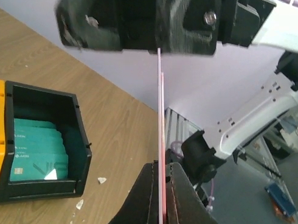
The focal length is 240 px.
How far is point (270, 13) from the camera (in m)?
0.258
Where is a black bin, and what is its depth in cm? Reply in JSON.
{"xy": [80, 156], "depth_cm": 38.4}
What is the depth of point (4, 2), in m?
0.692
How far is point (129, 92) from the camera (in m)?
0.792
